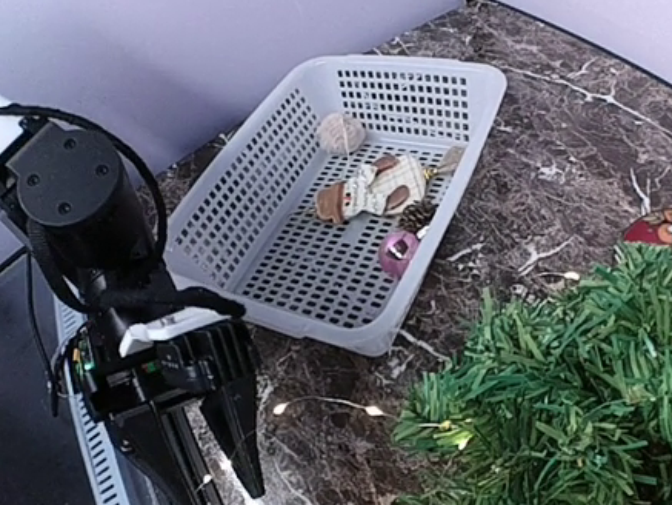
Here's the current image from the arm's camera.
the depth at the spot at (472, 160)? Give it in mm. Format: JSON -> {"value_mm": 436}
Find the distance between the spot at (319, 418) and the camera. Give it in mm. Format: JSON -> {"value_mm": 444}
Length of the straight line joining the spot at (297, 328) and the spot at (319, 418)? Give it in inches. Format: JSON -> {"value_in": 4.3}
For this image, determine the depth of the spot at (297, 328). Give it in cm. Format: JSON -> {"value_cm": 38.1}
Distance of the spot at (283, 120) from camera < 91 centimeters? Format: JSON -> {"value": true}
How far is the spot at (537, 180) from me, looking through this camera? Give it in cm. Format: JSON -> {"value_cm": 54.2}
